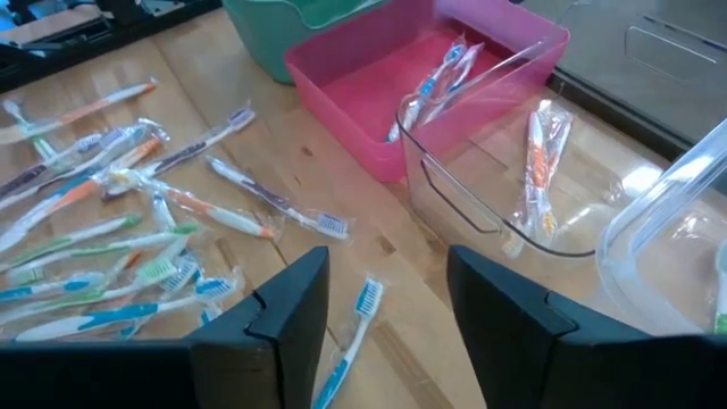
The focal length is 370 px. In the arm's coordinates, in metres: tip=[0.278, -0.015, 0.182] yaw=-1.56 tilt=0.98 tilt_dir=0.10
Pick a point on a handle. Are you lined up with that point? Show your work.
Handle: at (334, 382)
Where the gripper would land if lowered straight down: (413, 383)
Offset right in the image ~ -0.056 m
Offset up in the image ~ 0.001 m
Image right, in the arm's axes = (cos(yaw), sin(yaw)) = (cos(-1.56), sin(-1.56)) = (0.011, -1.000)
Image up, in the arm's axes = (-sin(yaw), cos(yaw)) = (1.000, 0.011)
Move = offset right * image right + offset up * image up = -0.056 * (0.011, -1.000) + 0.001 * (1.000, 0.011) = (0.000, 0.056) m
Target = tip + move = (0.278, -0.015) + (0.000, 0.056) = (0.278, 0.041) m
Length of the move = sqrt(0.000**2 + 0.056**2) = 0.056 m
Lined up (within 0.02 m)? 0.056 >= 0.02, so no
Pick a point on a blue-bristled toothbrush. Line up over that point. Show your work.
Blue-bristled toothbrush: at (372, 293)
Where the gripper would land if lowered straight down: (413, 383)
Offset right in the image ~ -0.027 m
Offset up in the image ~ 0.064 m
Image right, in the arm's axes = (cos(yaw), sin(yaw)) = (cos(-1.56), sin(-1.56)) = (0.011, -1.000)
Image up, in the arm's axes = (-sin(yaw), cos(yaw)) = (1.000, 0.011)
Move = offset right * image right + offset up * image up = -0.027 * (0.011, -1.000) + 0.064 * (1.000, 0.011) = (0.064, 0.028) m
Target = tip + move = (0.278, -0.015) + (0.064, 0.028) = (0.342, 0.013) m
Length of the move = sqrt(0.064**2 + 0.028**2) = 0.070 m
Lined up before moving (within 0.02 m)? 0.070 >= 0.02, so no
